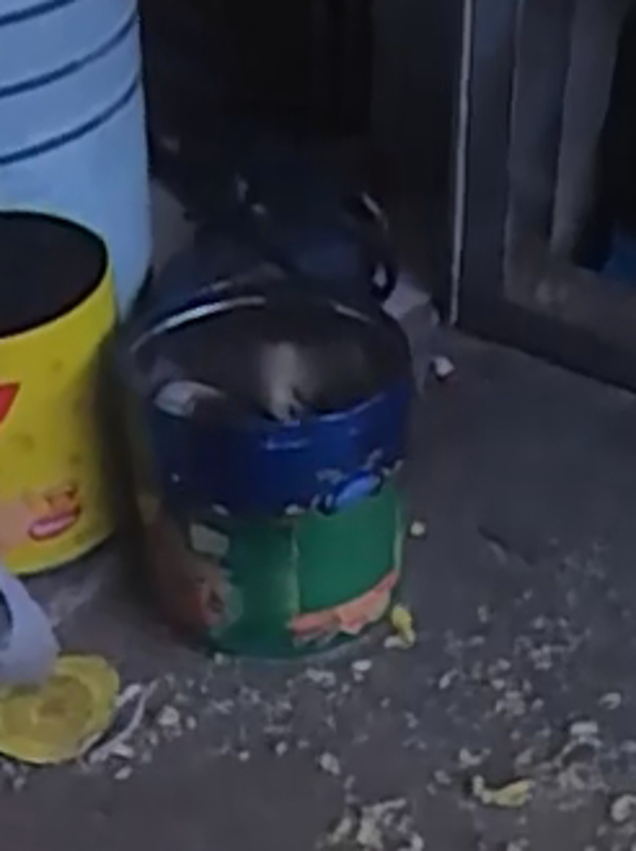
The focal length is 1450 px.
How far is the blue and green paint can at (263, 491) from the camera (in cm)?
81.1
